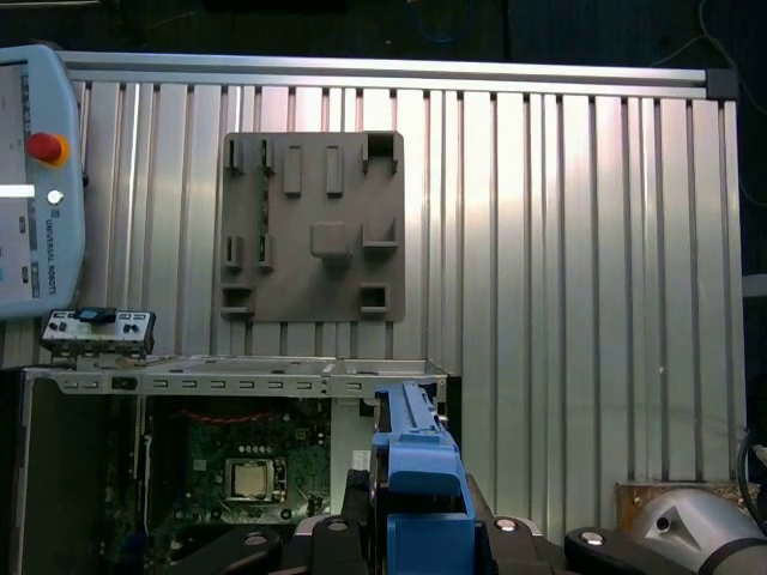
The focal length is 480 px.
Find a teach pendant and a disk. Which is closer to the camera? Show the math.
Teach pendant: pixel (36, 181), depth ≈ 49.9 cm
Disk: pixel (416, 474), depth ≈ 11.4 cm
Compare the depths: 11.4 < 49.9
Closer to the camera: disk
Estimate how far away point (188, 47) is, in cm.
137.8
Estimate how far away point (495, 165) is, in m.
0.557
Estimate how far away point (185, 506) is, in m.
0.500
